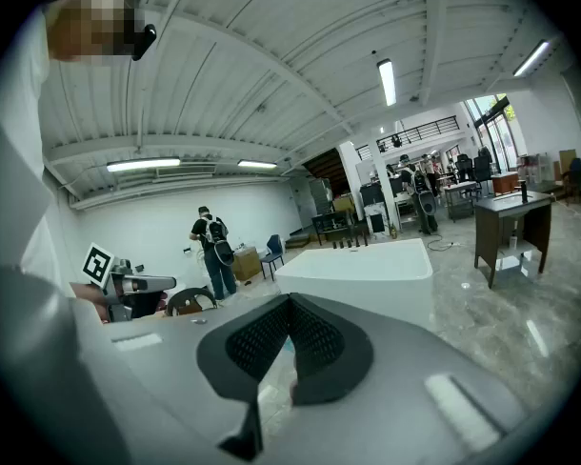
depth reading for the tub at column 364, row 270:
1.09 m
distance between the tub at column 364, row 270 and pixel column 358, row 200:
3.45 m
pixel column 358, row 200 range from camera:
3.97 m
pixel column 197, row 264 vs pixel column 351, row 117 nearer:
Pixel column 351, row 117
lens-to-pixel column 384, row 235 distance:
2.99 m
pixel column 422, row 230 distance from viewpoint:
2.37 m
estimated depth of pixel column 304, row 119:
2.37 m
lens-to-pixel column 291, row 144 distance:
3.36 m
